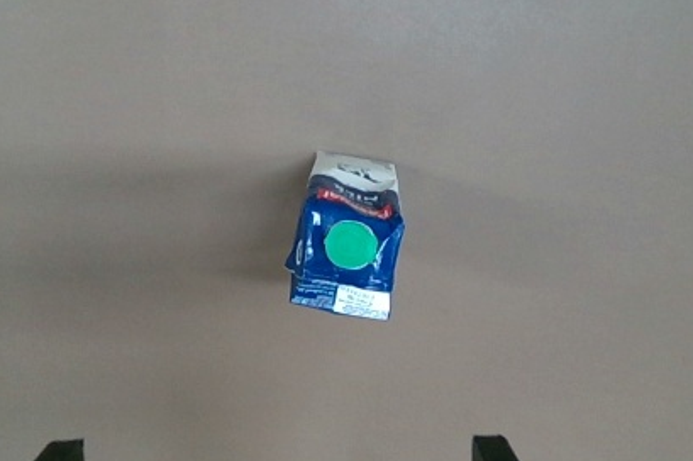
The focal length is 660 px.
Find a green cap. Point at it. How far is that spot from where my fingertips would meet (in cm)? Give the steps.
Where the fingertips would meet: pixel (279, 448), depth ≈ 16.4 cm
Green cap: pixel (349, 241), depth ≈ 43.7 cm
Forward = object depth − fingertip depth = 43.7 − 16.4 = 27.3 cm
Right of the fingertips ≈ 2.9 cm
Down from the fingertips ≈ -3.8 cm
Distance = √(forward² + right² + down²) = √(27.3² + 2.9² + (-3.8)²) = 27.7 cm
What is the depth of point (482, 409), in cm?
68.3
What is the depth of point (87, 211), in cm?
64.4
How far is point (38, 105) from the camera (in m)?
0.623
